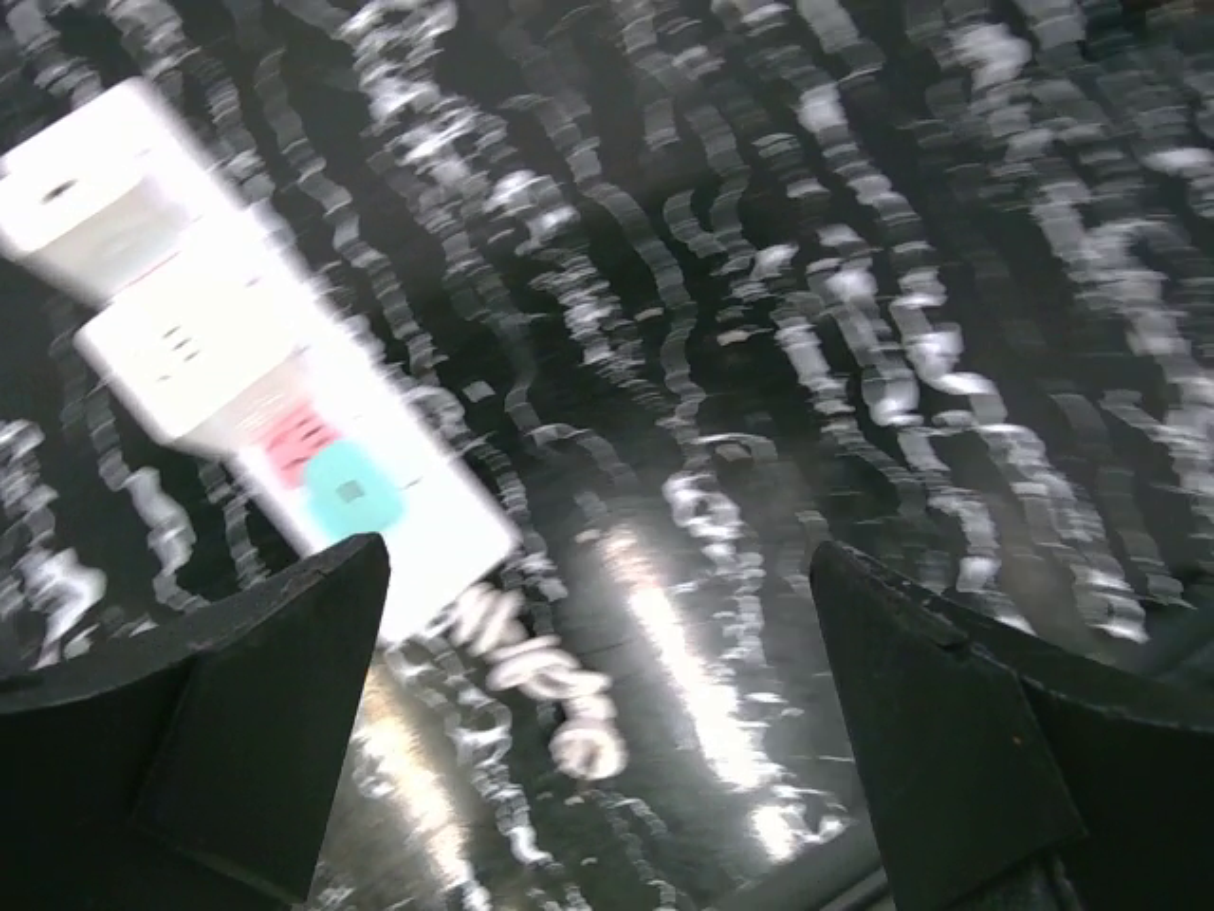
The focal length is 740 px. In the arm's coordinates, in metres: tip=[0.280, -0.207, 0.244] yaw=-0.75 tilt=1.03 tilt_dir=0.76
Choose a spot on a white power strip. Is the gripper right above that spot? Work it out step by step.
White power strip: pixel (213, 336)
Spot straight below the gripper: (553, 571)
Offset right in the image ~ -0.139 m
Offset up in the image ~ 0.088 m
Image right, in the arm's axes = (cos(yaw), sin(yaw)) = (cos(-0.75), sin(-0.75)) = (0.732, -0.682)
Image up, in the arm's axes = (-sin(yaw), cos(yaw)) = (0.682, 0.732)
Move = offset right * image right + offset up * image up = -0.139 * (0.732, -0.682) + 0.088 * (0.682, 0.732) = (-0.042, 0.159) m
Target = tip + move = (0.280, -0.207) + (-0.042, 0.159) = (0.238, -0.048) m
Distance to move = sqrt((-0.042)**2 + 0.159**2) = 0.164 m
Lined up (within 0.02 m)? 0.164 >= 0.02, so no
